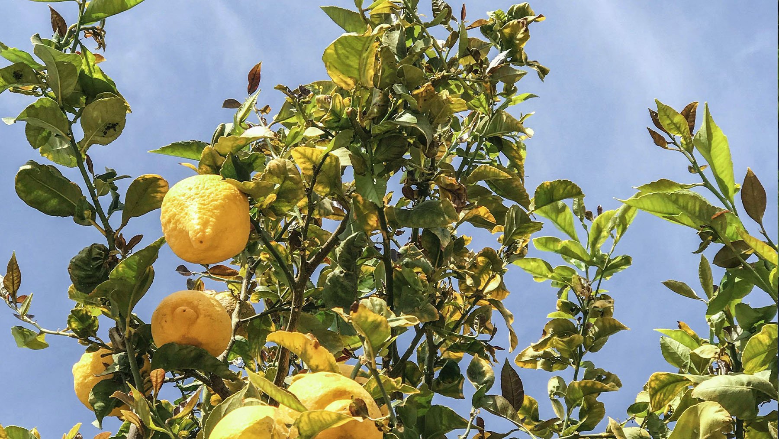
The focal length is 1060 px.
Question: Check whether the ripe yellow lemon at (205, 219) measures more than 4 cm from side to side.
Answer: yes

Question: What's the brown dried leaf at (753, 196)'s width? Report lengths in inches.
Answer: ~0.8 in

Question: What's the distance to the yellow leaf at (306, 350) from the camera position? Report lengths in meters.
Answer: ~0.852 m

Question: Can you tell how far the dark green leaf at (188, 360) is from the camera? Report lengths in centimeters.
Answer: ~94.8 cm

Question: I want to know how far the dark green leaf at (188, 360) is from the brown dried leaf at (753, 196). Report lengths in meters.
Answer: ~0.505 m

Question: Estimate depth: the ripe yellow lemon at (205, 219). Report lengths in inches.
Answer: ~35.5 in

